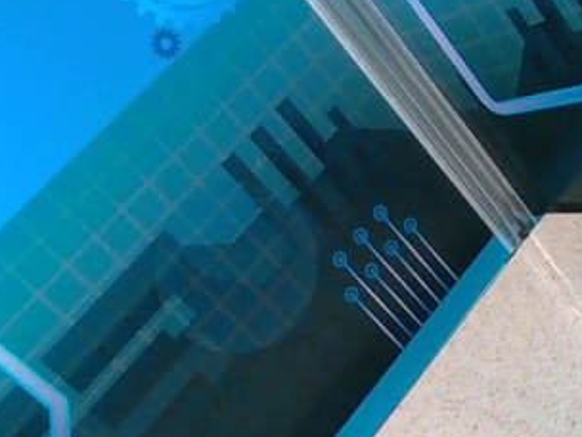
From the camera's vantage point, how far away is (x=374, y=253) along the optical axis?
864 millimetres

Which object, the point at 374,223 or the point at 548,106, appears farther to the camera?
the point at 374,223

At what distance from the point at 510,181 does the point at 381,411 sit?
0.312 m

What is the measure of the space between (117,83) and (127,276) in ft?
0.624

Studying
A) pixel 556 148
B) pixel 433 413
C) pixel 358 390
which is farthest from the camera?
pixel 358 390

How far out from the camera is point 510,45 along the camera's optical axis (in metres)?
0.720

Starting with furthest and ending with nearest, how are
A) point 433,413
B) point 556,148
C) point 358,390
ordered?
point 358,390
point 556,148
point 433,413

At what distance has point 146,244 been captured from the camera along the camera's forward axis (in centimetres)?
76.0

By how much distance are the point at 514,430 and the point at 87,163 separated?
1.537 feet

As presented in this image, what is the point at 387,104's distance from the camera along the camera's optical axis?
2.856 feet

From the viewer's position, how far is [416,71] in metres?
0.850

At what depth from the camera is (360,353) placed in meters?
0.857

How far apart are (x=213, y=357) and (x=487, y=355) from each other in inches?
11.14

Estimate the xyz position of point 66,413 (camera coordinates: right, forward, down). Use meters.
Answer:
(-0.217, 0.727, 0.189)

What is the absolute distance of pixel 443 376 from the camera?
2.529 ft

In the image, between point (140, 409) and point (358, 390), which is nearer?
point (140, 409)

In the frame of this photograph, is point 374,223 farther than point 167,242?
Yes

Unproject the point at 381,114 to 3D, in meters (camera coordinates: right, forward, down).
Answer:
(0.106, 0.869, -0.120)

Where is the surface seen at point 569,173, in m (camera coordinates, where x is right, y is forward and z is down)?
(0.301, 0.797, -0.048)

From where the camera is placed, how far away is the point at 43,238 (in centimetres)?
72.2

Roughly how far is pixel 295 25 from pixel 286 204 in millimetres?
193

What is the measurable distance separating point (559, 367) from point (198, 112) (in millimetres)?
433

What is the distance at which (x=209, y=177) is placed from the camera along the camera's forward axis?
30.96 inches
